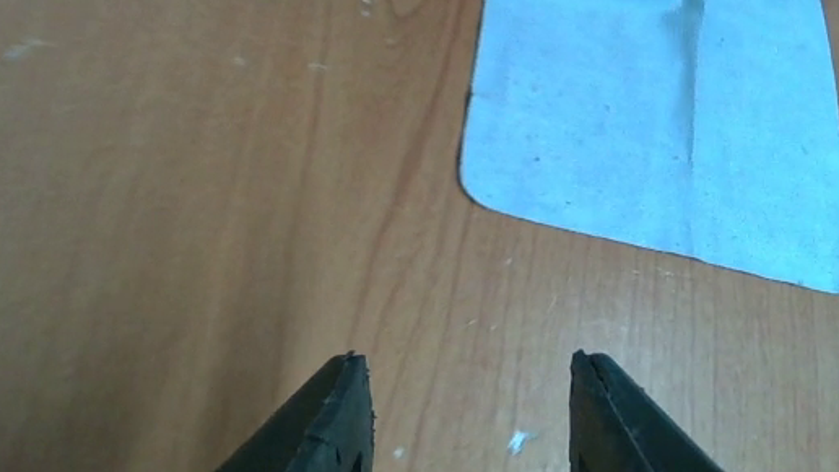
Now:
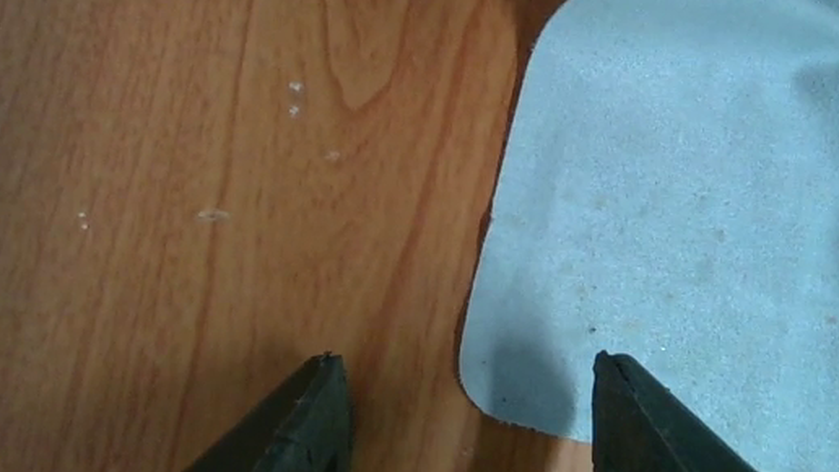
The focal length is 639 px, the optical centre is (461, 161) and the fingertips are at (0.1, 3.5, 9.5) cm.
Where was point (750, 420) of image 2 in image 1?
[632, 212]
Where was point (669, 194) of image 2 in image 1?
[575, 84]
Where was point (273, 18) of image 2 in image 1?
out of view
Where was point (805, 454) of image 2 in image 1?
[666, 231]
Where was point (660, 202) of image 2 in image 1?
[571, 88]
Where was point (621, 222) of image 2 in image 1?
[549, 99]
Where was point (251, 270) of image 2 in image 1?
[341, 101]
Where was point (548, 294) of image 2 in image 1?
[510, 138]
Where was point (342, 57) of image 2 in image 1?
out of view
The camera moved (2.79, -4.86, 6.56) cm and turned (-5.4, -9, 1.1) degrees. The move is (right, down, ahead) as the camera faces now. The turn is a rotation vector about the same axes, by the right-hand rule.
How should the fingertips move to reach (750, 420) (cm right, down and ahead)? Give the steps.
In image 1: (632, 212)
Lens distortion: small
Without the rotation = (632, 212) rotated by (5.4, 9, -1.1) degrees = (745, 148)
Shift in y = 148 − 420 = -272 px
Pixels from centre = 148 − 161 = -13 px
Depth = (focal length × move down − pixels from centre × move ahead) ÷ shift = (639 × (-4.86) − (-13) × 6.56) ÷ (-272) = (-3105.54 − (-85.28)) ÷ (-272) = -3020.26 ÷ (-272) = 11.1 cm
Right of the camera = (x − centre x) × depth ÷ focal length = (750 − 461) × 11.1 ÷ 639 = 5.0 cm
Down from the camera = (y − centre y) × depth ÷ focal length = (420 − 161) × 11.1 ÷ 639 = 4.5 cm
From the fingertips = (right, down, depth) − fingertips = (5.0, 4.5, 11.1) − (0.1, 3.5, 9.5) = (4.9, 1.0, 1.6) cm
Between the fingers? maybe
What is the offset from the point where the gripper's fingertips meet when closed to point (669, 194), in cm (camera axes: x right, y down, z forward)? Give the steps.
In image 1: (575, 84)
Lens distortion: small
Without the rotation = (575, 84) rotated by (5.4, 9, -1.1) degrees = (683, 14)
Shift in y = 14 − 194 = -180 px
Pixels from centre = 14 − 161 = -147 px
Depth = (focal length × move down − pixels from centre × move ahead) ÷ shift = (639 × (-4.86) − (-147) × 6.56) ÷ (-180) = (-3105.54 − (-964.32)) ÷ (-180) = -2141.22 ÷ (-180) = 11.9 cm
Right of the camera = (x − centre x) × depth ÷ focal length = (669 − 461) × 11.9 ÷ 639 = 3.9 cm
Down from the camera = (y − centre y) × depth ÷ focal length = (194 − 161) × 11.9 ÷ 639 = 0.6 cm
From the fingertips = (right, down, depth) − fingertips = (3.9, 0.6, 11.9) − (0.1, 3.5, 9.5) = (3.8, -2.9, 2.4) cm
Between the fingers? no
